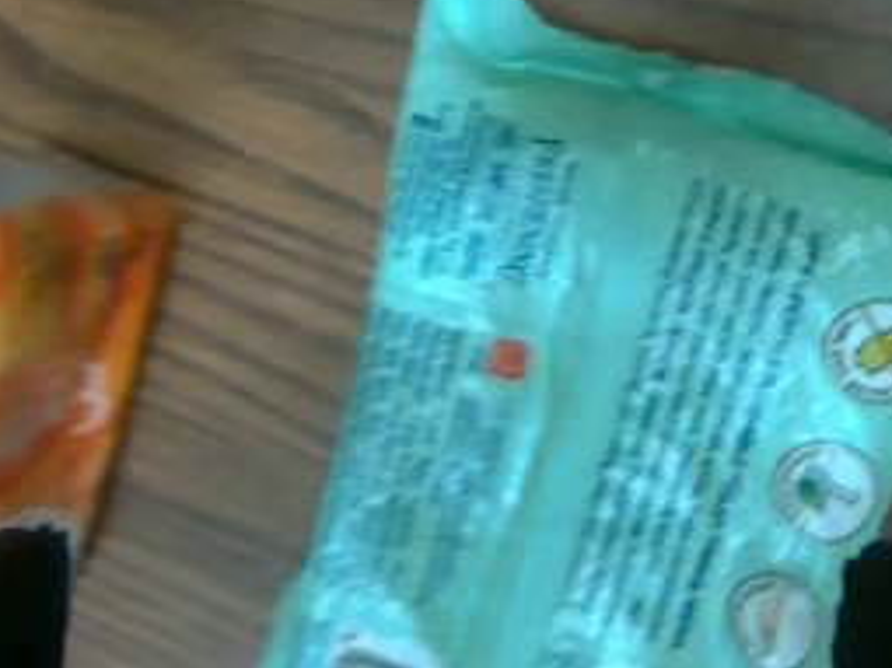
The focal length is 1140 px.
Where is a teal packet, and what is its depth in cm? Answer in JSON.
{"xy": [673, 267], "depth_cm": 14.1}
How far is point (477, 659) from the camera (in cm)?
15.4
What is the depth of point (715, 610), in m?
0.15
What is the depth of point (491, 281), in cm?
14.8
